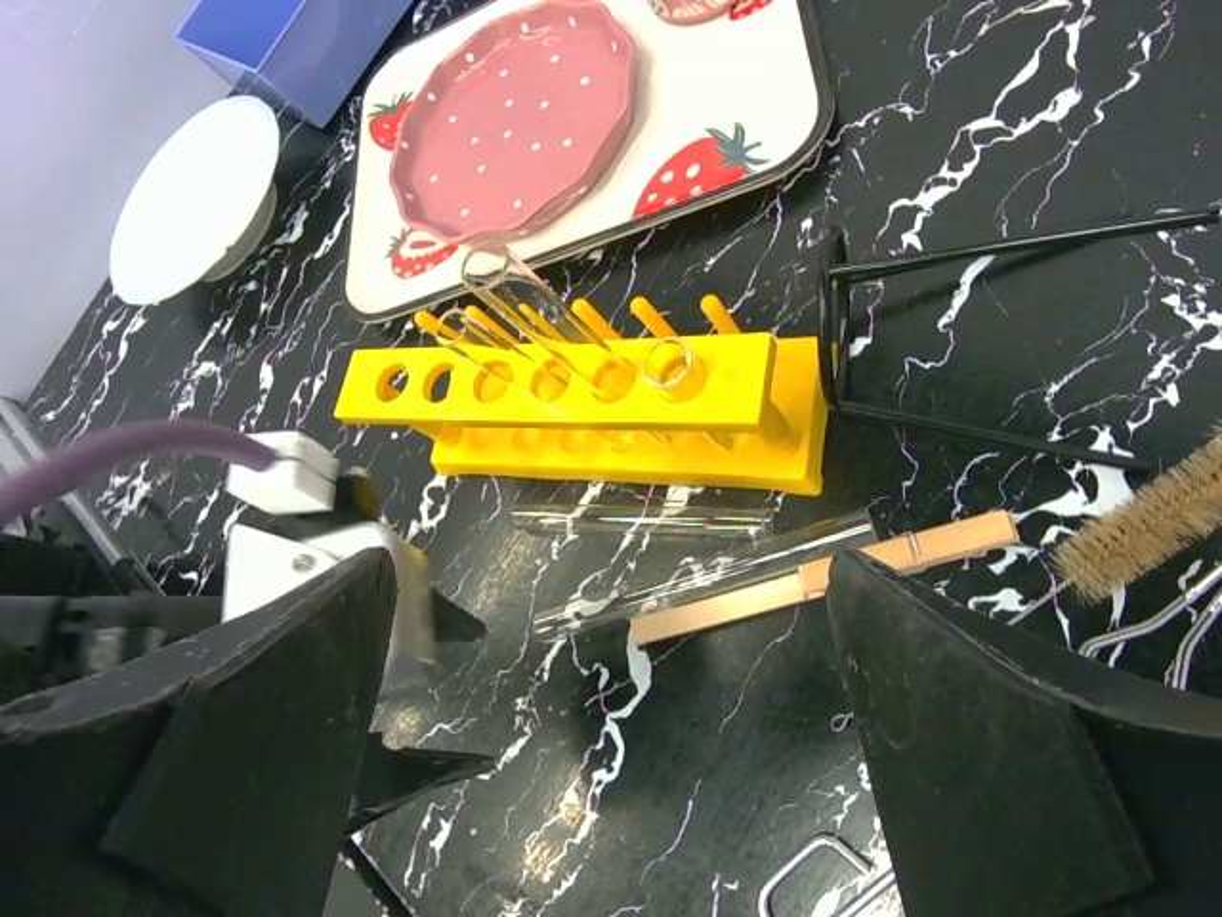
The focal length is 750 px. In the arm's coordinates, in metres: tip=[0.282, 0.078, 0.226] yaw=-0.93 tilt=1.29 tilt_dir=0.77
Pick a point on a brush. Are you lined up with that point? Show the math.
Brush: at (1173, 511)
Where the gripper would land, going straight down: (820, 677)
Offset right in the picture ≈ 0.140 m
Offset up in the picture ≈ 0.049 m
Picture right, in the arm's axes = (cos(yaw), sin(yaw)) = (cos(-0.93), sin(-0.93)) = (0.598, -0.802)
Picture up, in the arm's axes = (-sin(yaw), cos(yaw)) = (0.802, 0.598)
Move = offset right · picture right + offset up · picture up = 0.140 · (0.598, -0.802) + 0.049 · (0.802, 0.598) = (0.123, -0.083) m
Goal = tip + move = (0.282, 0.078) + (0.123, -0.083) = (0.405, -0.005) m
Distance to move = √(0.123² + (-0.083)²) = 0.148 m
Lined up (within 0.02 m)? 0.148 ≥ 0.02, so no
